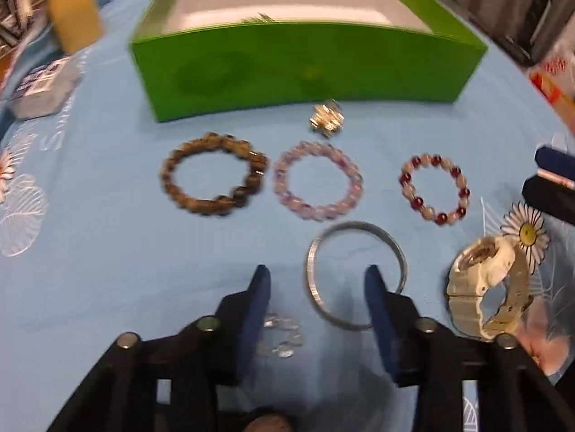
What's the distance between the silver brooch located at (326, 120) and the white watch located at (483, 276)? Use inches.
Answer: ~5.5 in
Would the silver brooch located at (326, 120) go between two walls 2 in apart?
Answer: yes
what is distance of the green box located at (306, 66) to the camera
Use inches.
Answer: ~6.9 in
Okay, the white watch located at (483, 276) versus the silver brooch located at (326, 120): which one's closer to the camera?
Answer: the white watch
